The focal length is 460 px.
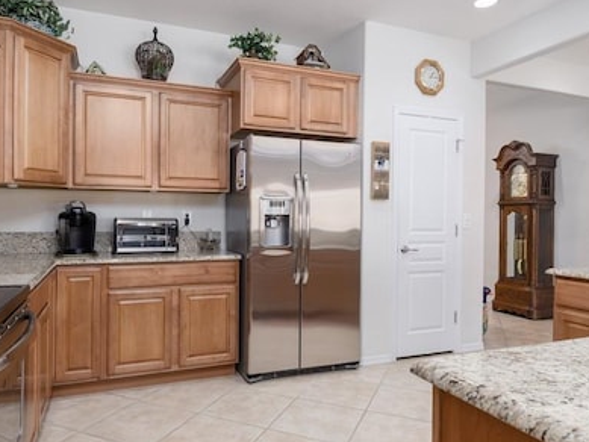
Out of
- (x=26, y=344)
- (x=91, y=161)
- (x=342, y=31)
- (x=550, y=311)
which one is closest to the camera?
(x=26, y=344)

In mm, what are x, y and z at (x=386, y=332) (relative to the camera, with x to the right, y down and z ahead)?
(746, 904, 3714)

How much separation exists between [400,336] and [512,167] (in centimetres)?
313

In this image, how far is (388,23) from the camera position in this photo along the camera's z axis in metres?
3.63

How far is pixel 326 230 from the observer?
3378mm

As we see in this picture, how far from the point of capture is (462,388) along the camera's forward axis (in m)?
0.81

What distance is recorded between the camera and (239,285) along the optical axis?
3293mm

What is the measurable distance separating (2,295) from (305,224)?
6.74ft

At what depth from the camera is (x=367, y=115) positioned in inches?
142

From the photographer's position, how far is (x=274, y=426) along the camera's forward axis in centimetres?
254

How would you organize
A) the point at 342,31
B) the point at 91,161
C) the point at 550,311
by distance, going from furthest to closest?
the point at 550,311
the point at 342,31
the point at 91,161

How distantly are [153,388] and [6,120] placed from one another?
1917 mm

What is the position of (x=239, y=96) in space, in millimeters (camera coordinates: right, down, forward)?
(-396, -902, 3281)

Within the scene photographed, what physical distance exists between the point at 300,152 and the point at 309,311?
1.16 metres

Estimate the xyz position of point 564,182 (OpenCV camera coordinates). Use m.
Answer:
(3.23, -0.46, 5.54)

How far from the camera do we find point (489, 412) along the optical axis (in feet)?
2.49

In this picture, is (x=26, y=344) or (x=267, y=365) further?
(x=267, y=365)

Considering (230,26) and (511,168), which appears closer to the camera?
(230,26)

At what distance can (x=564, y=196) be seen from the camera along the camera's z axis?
553 centimetres

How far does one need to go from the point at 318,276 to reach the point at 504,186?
3.61 meters

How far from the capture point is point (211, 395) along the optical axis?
9.68 feet

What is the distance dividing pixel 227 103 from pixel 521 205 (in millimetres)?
3922
